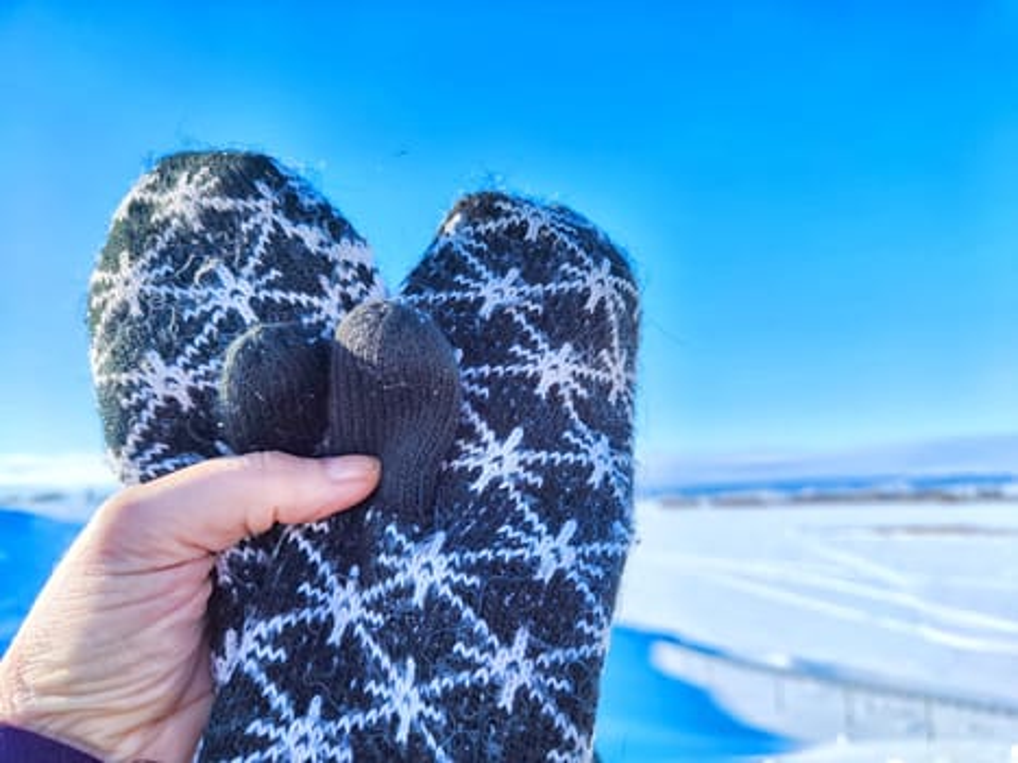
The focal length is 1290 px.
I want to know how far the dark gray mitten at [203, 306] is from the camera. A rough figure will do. 47 centimetres
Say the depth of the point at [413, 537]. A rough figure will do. 42 centimetres
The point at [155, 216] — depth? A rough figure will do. 48 centimetres
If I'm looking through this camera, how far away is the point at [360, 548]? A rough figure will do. 42 centimetres
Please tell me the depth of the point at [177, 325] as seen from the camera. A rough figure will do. 47 centimetres
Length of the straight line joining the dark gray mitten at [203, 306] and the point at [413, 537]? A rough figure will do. 12 centimetres
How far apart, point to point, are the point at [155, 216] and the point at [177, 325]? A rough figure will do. 5 centimetres
